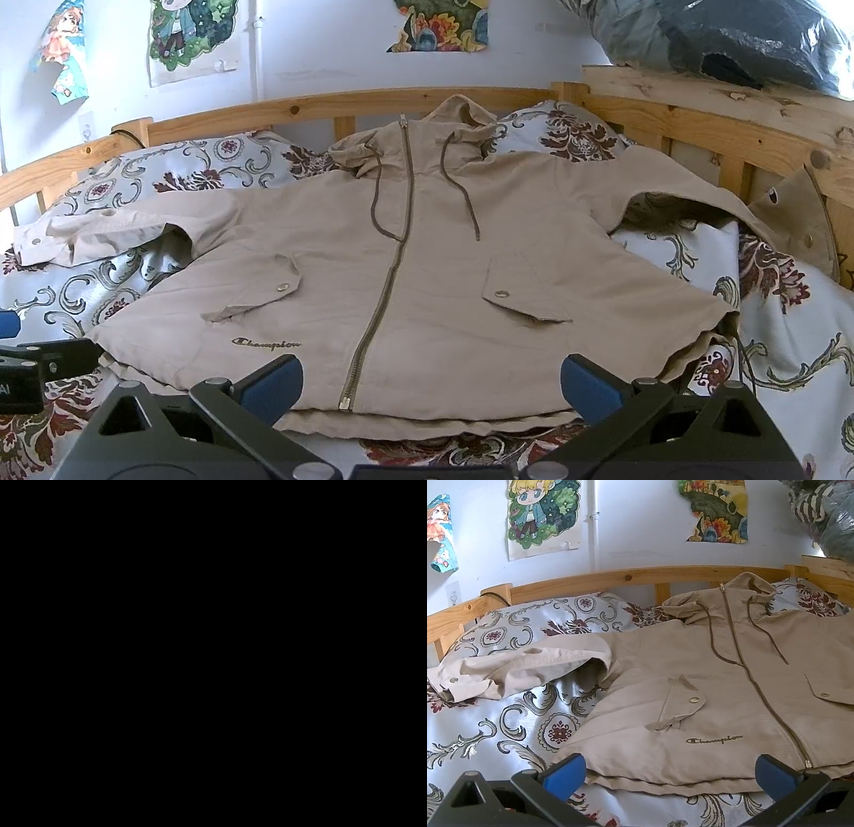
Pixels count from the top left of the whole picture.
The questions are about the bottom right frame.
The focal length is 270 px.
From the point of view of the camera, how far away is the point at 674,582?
80.6 cm

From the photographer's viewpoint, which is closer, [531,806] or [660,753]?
[531,806]

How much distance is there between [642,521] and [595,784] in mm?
802

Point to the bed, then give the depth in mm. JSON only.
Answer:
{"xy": [472, 748], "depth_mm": 258}

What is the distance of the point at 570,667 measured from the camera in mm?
417

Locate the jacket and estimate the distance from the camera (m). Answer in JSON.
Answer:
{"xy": [740, 694], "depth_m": 0.426}

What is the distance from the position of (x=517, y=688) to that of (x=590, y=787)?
202 mm

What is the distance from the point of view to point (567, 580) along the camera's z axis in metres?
0.81

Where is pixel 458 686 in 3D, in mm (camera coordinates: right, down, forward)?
(-280, 38, 334)

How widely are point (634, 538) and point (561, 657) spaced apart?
0.58 metres

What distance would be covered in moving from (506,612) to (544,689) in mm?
368

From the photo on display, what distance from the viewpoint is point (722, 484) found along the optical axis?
757 millimetres

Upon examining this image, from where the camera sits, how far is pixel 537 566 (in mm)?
855

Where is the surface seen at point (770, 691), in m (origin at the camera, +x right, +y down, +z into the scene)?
(0.227, 0.062, 0.425)

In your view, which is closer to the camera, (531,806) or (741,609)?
(531,806)

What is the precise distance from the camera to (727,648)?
56.7cm

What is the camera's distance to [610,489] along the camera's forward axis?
2.557 ft

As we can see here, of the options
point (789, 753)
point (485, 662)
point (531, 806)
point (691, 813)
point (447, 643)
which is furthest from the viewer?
point (447, 643)

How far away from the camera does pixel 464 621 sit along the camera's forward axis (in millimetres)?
627
